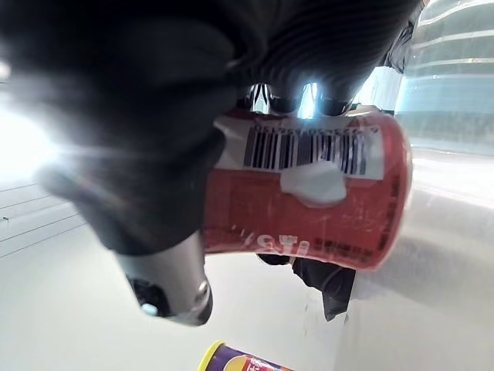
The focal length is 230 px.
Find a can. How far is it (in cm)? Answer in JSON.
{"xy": [252, 216], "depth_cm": 9.4}
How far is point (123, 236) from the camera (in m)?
0.06
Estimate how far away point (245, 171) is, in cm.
9.3
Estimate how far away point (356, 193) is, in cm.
9.1
